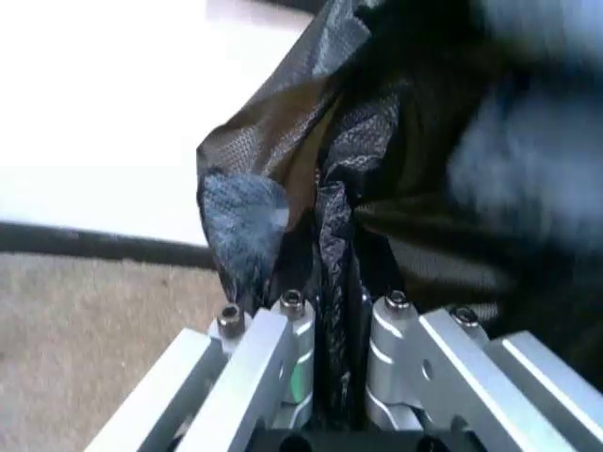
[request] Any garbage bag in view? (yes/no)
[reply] yes
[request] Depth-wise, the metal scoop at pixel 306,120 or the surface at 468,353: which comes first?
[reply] not in the image
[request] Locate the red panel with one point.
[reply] not in view
